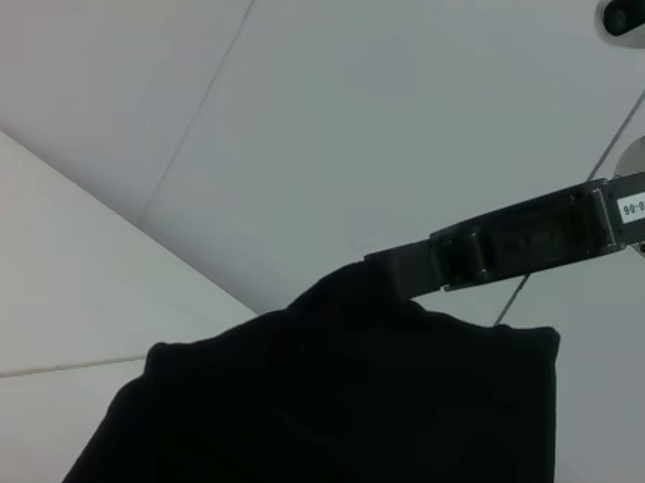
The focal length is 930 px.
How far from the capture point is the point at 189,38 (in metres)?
0.981

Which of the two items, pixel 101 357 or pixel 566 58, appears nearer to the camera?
pixel 101 357

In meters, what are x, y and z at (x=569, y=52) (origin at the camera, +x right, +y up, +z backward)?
(0.221, 0.169, -0.849)

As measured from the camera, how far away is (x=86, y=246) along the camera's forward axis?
0.837 m

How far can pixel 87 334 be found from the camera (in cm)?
65.8

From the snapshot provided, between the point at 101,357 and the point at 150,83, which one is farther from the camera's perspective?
the point at 150,83

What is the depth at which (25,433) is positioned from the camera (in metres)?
0.491

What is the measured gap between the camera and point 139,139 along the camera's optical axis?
1006 millimetres

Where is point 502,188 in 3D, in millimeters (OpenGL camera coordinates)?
(167, 49, -871)

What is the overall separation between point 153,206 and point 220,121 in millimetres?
120

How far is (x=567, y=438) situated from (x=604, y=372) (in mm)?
69

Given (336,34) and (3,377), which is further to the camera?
(336,34)

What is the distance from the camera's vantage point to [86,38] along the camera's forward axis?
1.021 meters

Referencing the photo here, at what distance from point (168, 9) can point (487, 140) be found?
0.366 m

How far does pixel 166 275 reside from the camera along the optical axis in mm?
886

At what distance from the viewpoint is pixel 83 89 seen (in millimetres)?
1025

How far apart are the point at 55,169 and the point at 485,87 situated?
18.98 inches

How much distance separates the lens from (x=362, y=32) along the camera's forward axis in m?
0.917

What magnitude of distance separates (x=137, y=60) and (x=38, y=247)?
310mm

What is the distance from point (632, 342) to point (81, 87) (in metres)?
0.628

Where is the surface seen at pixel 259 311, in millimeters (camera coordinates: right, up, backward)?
(-65, -73, -958)
